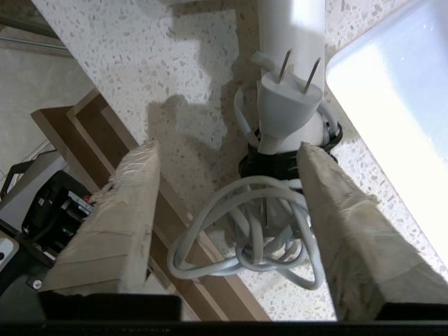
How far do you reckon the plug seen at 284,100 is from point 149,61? 11.8 cm
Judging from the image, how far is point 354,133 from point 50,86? 115.8 cm
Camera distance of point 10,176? 89.0 cm
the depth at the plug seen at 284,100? 14.5 cm
